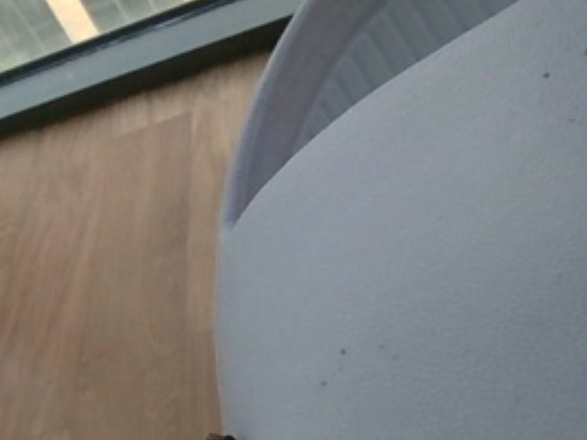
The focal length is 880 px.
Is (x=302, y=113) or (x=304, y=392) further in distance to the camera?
(x=302, y=113)

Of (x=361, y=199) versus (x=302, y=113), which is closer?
(x=361, y=199)

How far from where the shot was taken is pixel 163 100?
42.87 inches

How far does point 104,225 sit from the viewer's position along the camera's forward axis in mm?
963

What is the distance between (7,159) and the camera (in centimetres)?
113.9

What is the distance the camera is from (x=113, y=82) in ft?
3.773

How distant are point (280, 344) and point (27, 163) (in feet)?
3.557

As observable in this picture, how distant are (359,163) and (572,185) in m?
0.023

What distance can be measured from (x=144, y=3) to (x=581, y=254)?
1.304 metres

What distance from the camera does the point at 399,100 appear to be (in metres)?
0.093

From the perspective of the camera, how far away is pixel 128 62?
1172 mm

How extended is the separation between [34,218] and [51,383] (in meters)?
0.260

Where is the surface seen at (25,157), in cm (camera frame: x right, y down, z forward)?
(-35.2, -8.3, 112.6)

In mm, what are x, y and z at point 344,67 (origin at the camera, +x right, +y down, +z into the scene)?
(7, -22, 130)

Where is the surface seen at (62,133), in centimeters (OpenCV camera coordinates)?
(-30.2, -11.4, 112.7)

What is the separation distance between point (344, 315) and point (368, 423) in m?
0.011

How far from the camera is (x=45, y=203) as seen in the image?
103.4 cm

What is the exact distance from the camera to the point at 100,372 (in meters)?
0.822

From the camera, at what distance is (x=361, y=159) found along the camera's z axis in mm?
92
